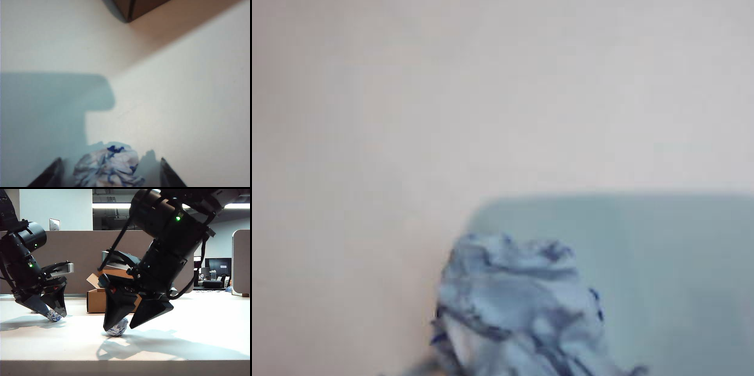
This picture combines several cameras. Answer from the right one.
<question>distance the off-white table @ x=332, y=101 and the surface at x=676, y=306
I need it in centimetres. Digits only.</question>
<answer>9.9</answer>
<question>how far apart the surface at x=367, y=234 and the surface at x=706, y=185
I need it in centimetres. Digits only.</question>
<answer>8.0</answer>
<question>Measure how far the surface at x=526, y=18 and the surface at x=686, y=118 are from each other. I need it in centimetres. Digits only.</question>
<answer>4.7</answer>
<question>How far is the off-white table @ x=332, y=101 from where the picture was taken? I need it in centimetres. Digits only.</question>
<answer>14.6</answer>
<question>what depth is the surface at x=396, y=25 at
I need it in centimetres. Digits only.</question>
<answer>14.7</answer>
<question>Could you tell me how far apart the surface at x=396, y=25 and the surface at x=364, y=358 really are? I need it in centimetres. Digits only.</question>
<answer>8.4</answer>
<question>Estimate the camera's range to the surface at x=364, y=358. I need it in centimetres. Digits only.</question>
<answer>12.9</answer>
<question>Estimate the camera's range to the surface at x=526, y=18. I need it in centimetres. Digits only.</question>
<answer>13.9</answer>
